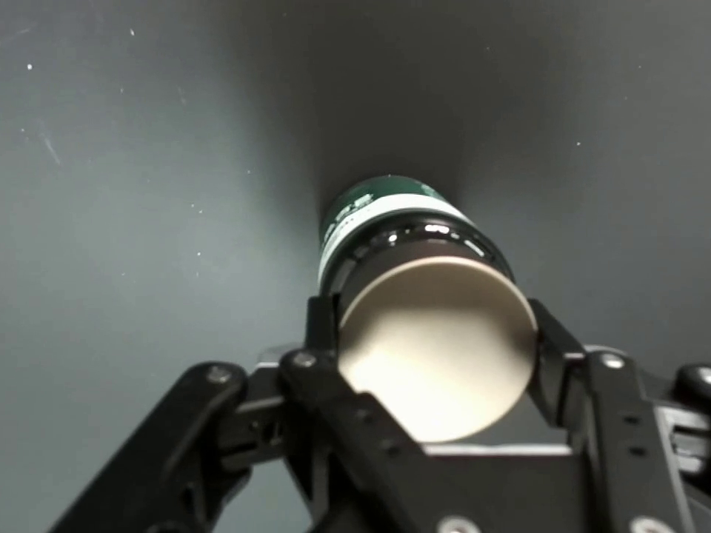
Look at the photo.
Of the spot at pixel (241, 65) and the spot at pixel (201, 398), which lies nearer to the camera?
spot at pixel (201, 398)
Depth comparison between the spot at pixel (121, 79) and the spot at pixel (438, 362): which is farther?
spot at pixel (121, 79)
Tell me the distance between the spot at pixel (222, 79) and the spot at pixel (201, 398). [centimetres]
16.7
How far is the spot at pixel (506, 98) from me, looking through this camera? [centimetres]
24.2
